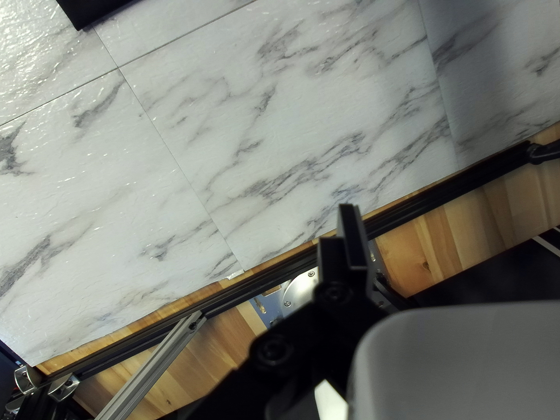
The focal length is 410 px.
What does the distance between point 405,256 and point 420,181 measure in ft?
0.386

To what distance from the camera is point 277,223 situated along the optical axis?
513mm

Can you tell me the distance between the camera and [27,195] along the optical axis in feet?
1.489

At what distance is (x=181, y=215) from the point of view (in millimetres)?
490

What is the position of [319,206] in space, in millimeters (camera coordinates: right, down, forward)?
(50, -4, 510)

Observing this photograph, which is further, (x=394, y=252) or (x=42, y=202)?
(x=394, y=252)

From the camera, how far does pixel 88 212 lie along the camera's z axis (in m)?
0.472

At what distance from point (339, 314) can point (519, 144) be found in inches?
20.47

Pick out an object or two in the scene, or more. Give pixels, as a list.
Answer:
- shirt (89, 9)

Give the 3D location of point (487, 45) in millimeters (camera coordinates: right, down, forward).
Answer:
(234, -185, 451)

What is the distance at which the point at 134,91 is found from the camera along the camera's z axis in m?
0.423

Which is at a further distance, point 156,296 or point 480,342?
point 156,296

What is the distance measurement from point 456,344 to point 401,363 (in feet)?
0.035

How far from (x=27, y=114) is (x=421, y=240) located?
49.1 centimetres

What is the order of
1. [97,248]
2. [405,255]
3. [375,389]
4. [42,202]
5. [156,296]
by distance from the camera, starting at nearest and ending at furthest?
[375,389], [42,202], [97,248], [156,296], [405,255]

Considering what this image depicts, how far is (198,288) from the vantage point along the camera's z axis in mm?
538

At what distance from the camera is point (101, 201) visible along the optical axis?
0.469m

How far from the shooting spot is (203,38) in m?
0.410
